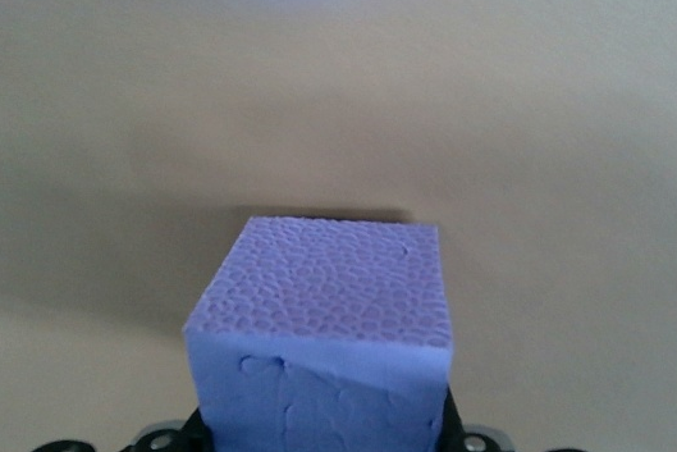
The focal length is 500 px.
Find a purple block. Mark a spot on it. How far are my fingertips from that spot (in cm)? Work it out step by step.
Where the fingertips would meet: at (333, 412), depth ~ 16.4 cm
Purple block: at (319, 333), depth ~ 10.7 cm
Ahead = object depth - fingertip depth = 10.7 - 16.4 = -5.7 cm
Right of the fingertips ~ 0.0 cm
Down from the fingertips ~ -3.9 cm
Straight-line distance = sqrt(ahead**2 + right**2 + down**2) = sqrt((-5.7)**2 + 0.0**2 + (-3.9)**2) = 6.9 cm
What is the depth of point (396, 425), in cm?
11.5
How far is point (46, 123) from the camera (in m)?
0.148
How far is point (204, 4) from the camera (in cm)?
13.2
